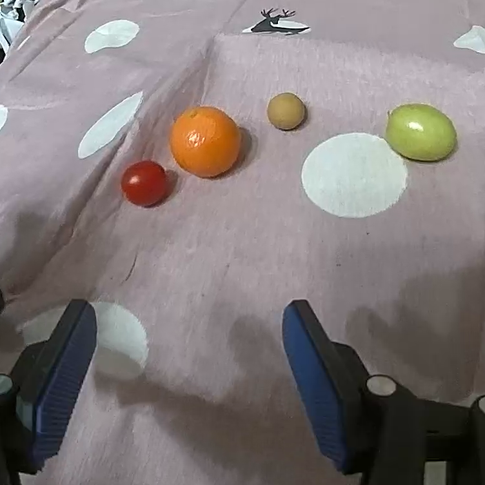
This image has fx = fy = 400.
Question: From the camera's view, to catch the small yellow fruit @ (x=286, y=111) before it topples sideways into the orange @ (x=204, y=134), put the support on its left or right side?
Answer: left

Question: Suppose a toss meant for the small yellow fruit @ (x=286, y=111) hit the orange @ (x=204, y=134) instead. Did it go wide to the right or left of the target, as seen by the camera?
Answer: left

